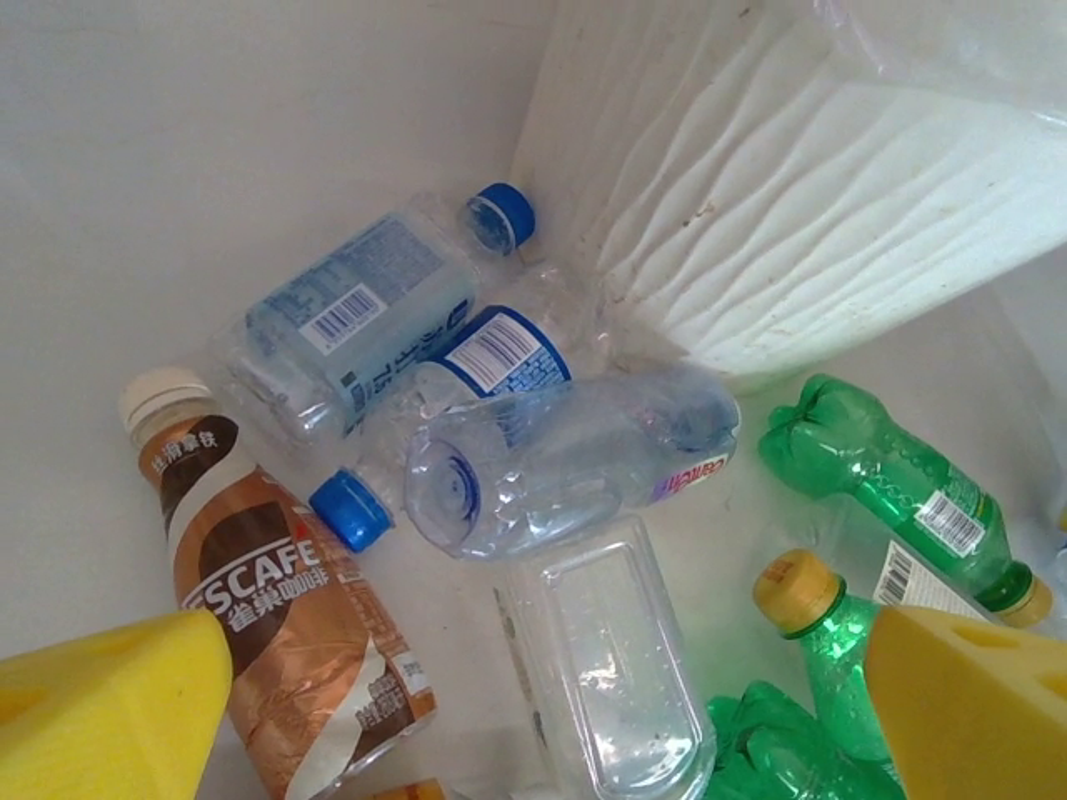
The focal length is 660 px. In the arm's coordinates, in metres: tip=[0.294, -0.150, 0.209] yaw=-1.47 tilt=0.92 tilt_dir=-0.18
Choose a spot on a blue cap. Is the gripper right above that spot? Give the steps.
Blue cap: at (342, 500)
Where the gripper would land: (400, 673)
Gap right in the image ~ -0.024 m
Gap up in the image ~ 0.061 m
Image right, in the arm's axes = (cos(yaw), sin(yaw)) = (cos(-1.47), sin(-1.47)) = (0.101, -0.995)
Image up, in the arm's axes = (-sin(yaw), cos(yaw)) = (0.995, 0.101)
Move = gap right * image right + gap up * image up = -0.024 * (0.101, -0.995) + 0.061 * (0.995, 0.101) = (0.058, 0.030) m
Target = tip + move = (0.294, -0.150) + (0.058, 0.030) = (0.352, -0.120) m
Length of the move = sqrt(0.058**2 + 0.030**2) = 0.065 m
Lined up (within 0.02 m)? 0.065 >= 0.02, so no
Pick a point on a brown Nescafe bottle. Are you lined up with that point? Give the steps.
Brown Nescafe bottle: at (330, 687)
Where the gripper would land: (400, 673)
Gap right in the image ~ -0.023 m
Gap up in the image ~ -0.005 m
Image right, in the arm's axes = (cos(yaw), sin(yaw)) = (cos(-1.47), sin(-1.47)) = (0.101, -0.995)
Image up, in the arm's axes = (-sin(yaw), cos(yaw)) = (0.995, 0.101)
Move = gap right * image right + gap up * image up = -0.023 * (0.101, -0.995) + (-0.005) * (0.995, 0.101) = (-0.007, 0.022) m
Target = tip + move = (0.294, -0.150) + (-0.007, 0.022) = (0.287, -0.128) m
Length of the move = sqrt((-0.007)**2 + 0.022**2) = 0.023 m
Lined up (within 0.02 m)? 0.023 >= 0.02, so no
